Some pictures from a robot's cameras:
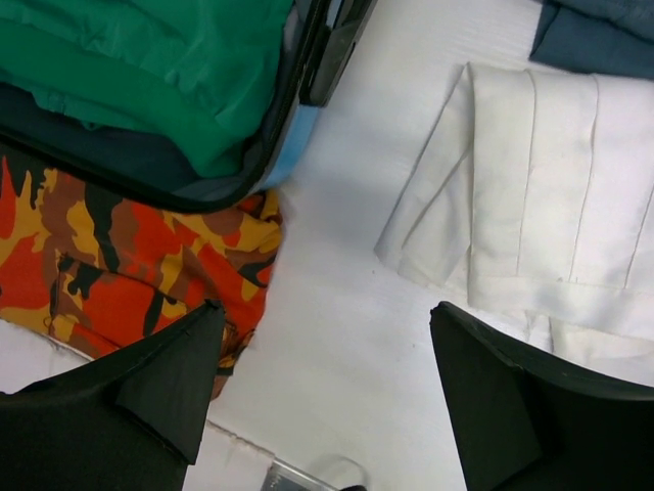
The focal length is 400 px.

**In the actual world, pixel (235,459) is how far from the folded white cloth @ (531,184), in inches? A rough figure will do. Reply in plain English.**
They're about 16 in apart.

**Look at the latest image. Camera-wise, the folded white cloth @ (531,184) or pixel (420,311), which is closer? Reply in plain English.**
The folded white cloth @ (531,184), by the look of it.

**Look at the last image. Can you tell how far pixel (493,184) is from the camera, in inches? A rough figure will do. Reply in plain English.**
Roughly 11 in from the viewpoint.

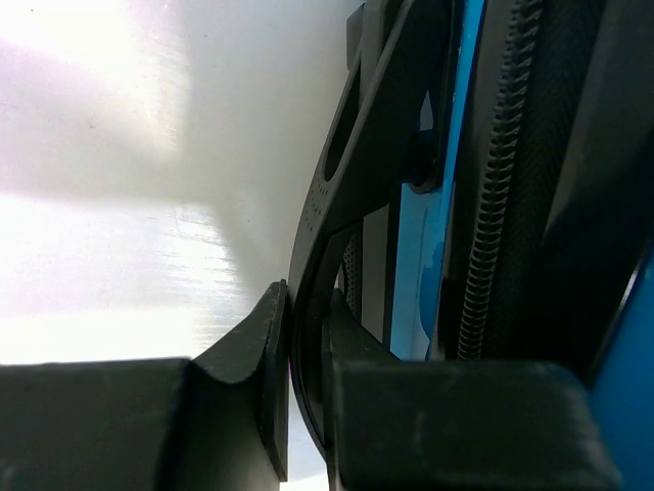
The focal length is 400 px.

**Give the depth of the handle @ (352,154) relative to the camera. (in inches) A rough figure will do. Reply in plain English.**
Roughly 4 in from the viewpoint.

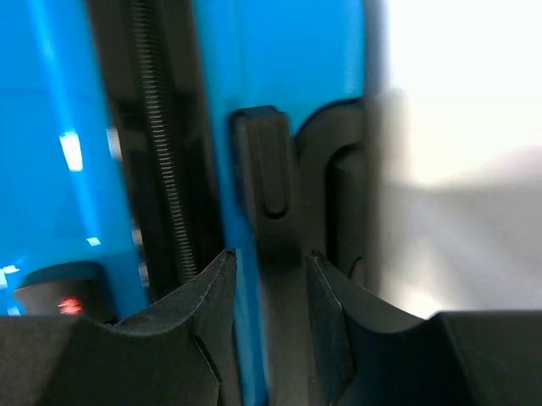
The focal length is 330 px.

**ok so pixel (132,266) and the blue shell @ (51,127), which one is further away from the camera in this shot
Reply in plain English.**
My answer is pixel (132,266).

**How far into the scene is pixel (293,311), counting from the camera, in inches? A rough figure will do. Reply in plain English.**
I'd say 6 in.

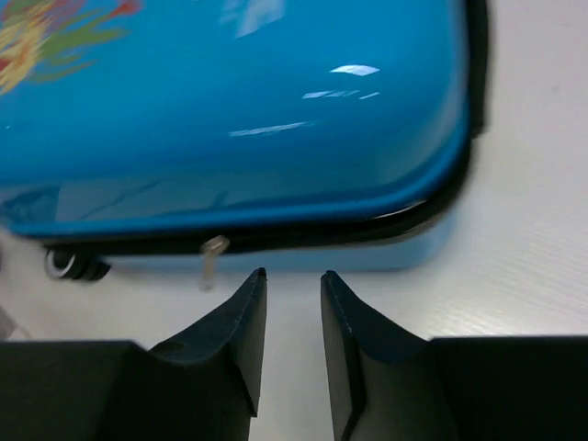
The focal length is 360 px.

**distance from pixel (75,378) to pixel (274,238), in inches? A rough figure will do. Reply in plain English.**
Roughly 8 in.

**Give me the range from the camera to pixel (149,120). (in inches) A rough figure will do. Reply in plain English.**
The depth is 7 in.

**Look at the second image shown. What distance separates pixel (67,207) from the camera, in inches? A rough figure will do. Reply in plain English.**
Depth: 5 in.

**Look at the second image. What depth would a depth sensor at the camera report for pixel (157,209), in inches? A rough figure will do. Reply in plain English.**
The camera is 6 in from pixel (157,209).

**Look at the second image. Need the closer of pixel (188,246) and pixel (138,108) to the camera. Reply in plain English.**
Pixel (138,108) is closer to the camera.

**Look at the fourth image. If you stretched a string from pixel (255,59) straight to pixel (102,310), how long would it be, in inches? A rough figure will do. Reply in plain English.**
Best guess: 15 in.

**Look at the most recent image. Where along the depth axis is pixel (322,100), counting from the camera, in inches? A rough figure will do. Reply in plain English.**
6 in.

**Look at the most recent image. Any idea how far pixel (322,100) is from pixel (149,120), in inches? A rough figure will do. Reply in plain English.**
About 4 in, straight-line.

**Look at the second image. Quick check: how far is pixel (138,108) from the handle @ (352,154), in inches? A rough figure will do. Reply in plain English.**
That's roughly 3 in.

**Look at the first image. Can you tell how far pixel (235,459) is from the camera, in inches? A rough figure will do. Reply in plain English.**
I'd say 17 in.

